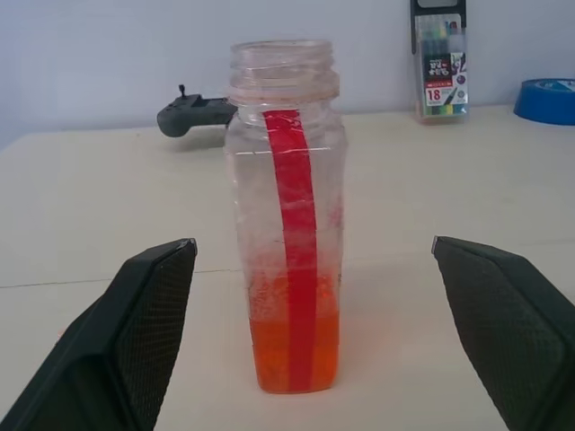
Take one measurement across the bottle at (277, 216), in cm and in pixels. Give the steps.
Physical span ≈ 3.9 cm
Opposite edges: (236, 216), (341, 216)
Apparent span = 341 − 236 = 105 px
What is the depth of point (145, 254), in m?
0.09
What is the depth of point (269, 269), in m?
0.14
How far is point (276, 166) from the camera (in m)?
0.12
